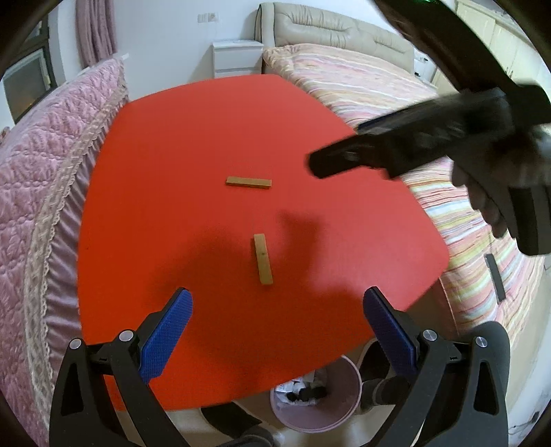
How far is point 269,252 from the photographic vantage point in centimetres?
23.1

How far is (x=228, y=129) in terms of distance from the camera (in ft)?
1.156

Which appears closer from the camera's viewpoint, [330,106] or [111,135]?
[111,135]

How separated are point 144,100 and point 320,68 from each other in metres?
0.917

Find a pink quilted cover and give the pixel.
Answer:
[41,172]

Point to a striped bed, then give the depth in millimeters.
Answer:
(361, 86), 805 millimeters

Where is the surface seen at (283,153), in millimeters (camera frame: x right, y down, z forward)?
(10, -129, 326)

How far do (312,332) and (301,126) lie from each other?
364 mm

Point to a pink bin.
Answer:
(316, 395)

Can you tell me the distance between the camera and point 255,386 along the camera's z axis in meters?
0.156

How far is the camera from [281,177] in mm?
294

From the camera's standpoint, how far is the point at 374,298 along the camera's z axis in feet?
0.324

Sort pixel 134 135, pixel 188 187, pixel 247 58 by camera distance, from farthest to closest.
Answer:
pixel 247 58
pixel 134 135
pixel 188 187

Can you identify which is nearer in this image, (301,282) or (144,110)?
(301,282)

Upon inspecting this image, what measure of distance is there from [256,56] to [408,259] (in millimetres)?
1589

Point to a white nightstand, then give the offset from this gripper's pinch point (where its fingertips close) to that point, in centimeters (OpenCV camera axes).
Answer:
(238, 56), offset (-27.8, -127.3, 94.9)

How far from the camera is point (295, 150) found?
333mm

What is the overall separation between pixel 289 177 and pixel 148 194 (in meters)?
0.204

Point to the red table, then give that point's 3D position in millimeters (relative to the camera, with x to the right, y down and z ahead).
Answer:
(172, 172), at (-160, -92, 283)

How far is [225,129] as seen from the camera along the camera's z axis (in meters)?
0.351

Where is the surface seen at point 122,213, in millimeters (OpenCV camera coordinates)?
(-217, -28, 237)

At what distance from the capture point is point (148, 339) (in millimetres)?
66
